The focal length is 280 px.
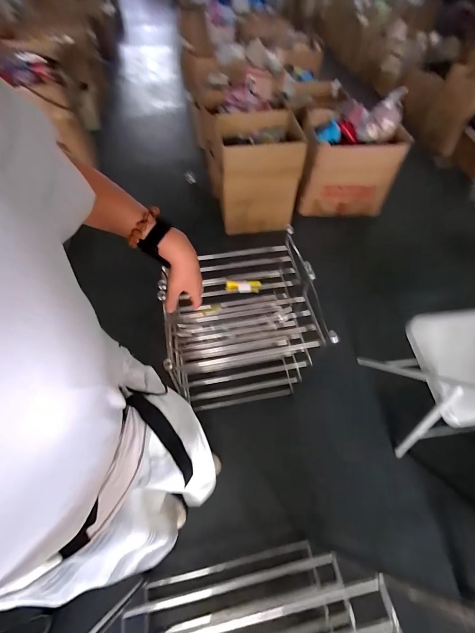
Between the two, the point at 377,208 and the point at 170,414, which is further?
the point at 377,208

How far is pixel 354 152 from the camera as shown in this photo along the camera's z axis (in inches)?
66.20

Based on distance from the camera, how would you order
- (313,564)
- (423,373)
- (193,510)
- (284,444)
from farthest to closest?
(284,444)
(193,510)
(423,373)
(313,564)

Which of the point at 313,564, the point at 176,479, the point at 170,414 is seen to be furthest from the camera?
the point at 313,564

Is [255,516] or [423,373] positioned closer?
[423,373]

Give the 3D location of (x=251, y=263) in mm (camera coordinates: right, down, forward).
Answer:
(57, -209, 1113)

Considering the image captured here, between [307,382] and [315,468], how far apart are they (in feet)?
1.243

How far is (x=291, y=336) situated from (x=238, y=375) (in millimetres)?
278

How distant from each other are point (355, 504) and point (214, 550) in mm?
590

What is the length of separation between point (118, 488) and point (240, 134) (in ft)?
7.322

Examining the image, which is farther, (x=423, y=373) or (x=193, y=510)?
(x=193, y=510)

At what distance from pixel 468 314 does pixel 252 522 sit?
1.183 metres

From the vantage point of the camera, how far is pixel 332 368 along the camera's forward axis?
1.363 metres

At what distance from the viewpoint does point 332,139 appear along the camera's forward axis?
215.8cm

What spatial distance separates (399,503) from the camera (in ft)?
3.743

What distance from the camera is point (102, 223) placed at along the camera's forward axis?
423 millimetres

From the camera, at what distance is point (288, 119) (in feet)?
5.430

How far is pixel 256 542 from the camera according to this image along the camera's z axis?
1098 millimetres

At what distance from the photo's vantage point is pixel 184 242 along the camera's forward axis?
18.10 inches

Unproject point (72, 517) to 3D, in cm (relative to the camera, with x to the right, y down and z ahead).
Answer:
(-15.8, 19.2, 27.0)

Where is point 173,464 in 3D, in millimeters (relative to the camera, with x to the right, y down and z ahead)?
(-123, 287, 545)

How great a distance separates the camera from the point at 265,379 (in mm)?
1281

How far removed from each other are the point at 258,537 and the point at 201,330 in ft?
2.786
